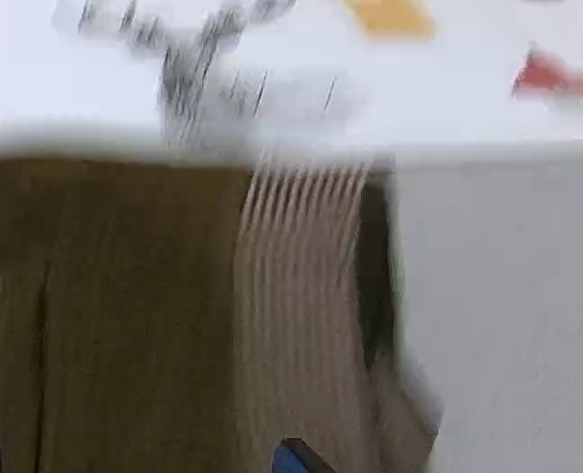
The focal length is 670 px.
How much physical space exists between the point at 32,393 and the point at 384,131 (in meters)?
0.26

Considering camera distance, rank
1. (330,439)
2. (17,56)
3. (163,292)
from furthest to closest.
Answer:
1. (17,56)
2. (163,292)
3. (330,439)

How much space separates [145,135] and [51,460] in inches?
8.84

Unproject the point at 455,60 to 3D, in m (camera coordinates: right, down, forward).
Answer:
(0.119, -0.122, 0.453)

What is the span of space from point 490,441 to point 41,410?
17.7cm

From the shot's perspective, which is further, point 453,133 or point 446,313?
point 453,133

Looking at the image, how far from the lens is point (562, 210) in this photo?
358mm

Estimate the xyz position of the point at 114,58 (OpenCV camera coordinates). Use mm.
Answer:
(-114, -121, 429)

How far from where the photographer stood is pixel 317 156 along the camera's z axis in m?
0.37

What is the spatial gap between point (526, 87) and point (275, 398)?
33.3cm

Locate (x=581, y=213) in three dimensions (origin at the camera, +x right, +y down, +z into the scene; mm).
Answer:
(167, -16, 358)

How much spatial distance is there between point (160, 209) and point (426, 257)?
0.488ft

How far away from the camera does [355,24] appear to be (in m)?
0.47

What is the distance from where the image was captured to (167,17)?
468 mm

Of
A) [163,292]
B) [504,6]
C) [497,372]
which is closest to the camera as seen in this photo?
[163,292]

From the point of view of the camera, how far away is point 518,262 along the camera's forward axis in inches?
12.97

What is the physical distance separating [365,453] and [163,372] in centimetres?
6.7

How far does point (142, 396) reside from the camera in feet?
0.66

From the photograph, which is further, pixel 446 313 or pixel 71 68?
pixel 71 68

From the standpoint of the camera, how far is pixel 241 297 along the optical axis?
0.21 metres

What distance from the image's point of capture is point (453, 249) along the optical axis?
1.087 ft

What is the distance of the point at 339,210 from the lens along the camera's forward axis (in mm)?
221

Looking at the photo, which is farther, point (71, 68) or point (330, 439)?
point (71, 68)
